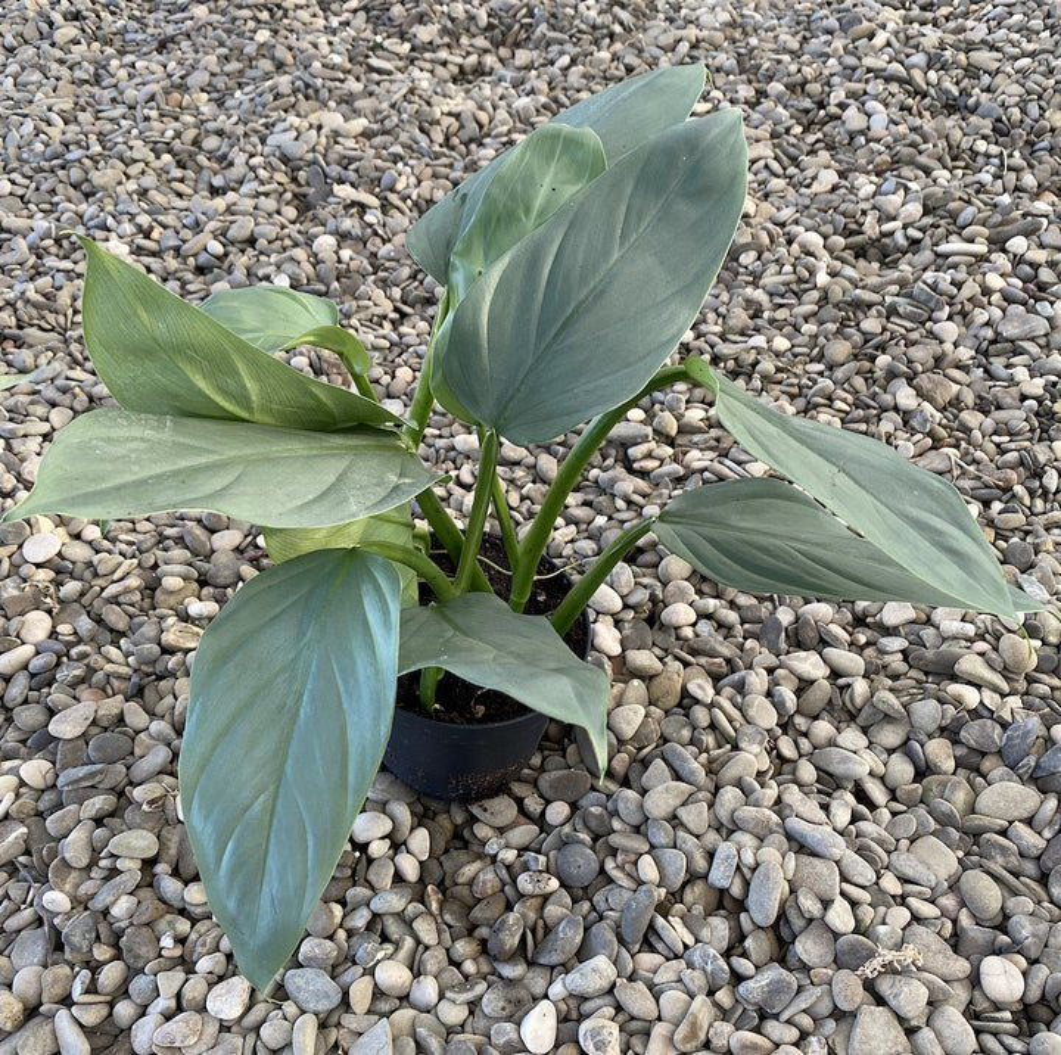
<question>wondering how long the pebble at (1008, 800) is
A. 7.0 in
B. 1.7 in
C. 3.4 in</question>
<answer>B</answer>
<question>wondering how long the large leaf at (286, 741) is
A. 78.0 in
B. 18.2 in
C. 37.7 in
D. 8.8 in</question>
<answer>D</answer>
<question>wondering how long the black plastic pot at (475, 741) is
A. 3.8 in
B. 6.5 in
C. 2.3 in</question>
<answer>B</answer>
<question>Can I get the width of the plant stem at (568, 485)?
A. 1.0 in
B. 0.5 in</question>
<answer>B</answer>
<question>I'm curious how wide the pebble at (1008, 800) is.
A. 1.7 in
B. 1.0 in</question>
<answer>B</answer>
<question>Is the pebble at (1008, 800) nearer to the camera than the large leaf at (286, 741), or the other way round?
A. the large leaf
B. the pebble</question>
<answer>A</answer>
